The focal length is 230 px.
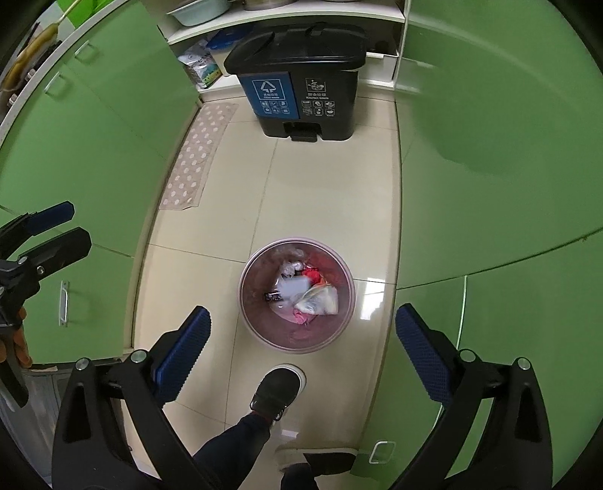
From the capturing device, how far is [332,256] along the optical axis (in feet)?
1.349

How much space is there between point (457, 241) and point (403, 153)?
0.477 meters

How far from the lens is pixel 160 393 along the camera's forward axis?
0.059m

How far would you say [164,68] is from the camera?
24.40 inches

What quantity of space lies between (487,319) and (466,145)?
23.3cm

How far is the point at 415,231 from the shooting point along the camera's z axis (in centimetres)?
48.9

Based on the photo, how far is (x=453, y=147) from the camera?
29.4 centimetres

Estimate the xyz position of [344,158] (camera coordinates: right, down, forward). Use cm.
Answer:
(15.0, -30.1, 77.2)

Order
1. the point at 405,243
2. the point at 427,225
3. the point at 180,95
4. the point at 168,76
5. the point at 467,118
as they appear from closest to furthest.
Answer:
the point at 467,118
the point at 427,225
the point at 405,243
the point at 168,76
the point at 180,95

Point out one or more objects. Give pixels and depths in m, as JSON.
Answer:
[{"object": "pink bin", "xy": [298, 296], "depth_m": 0.585}, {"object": "crumpled bag", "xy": [319, 300], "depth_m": 0.574}]

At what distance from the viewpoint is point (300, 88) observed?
22.11 inches

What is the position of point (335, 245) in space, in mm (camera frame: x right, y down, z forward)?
(103, 4, 700)

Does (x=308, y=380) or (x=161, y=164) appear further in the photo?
(x=161, y=164)

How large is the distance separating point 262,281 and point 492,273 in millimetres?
443

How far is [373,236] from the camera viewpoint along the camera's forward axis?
0.690 metres

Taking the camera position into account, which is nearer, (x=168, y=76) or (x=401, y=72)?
(x=401, y=72)

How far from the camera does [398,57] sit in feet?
1.956

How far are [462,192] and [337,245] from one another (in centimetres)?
45.6
